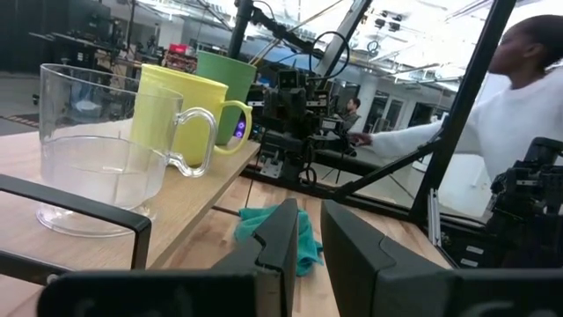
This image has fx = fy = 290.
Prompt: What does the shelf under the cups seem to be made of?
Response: It seems to be made of wood.

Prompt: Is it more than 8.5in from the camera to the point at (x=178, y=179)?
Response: Yep

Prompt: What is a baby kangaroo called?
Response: A joey

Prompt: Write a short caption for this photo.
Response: Robot gripper near cups on a wooden shelf

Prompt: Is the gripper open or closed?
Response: The gripper looks closed, with its two fingers together.

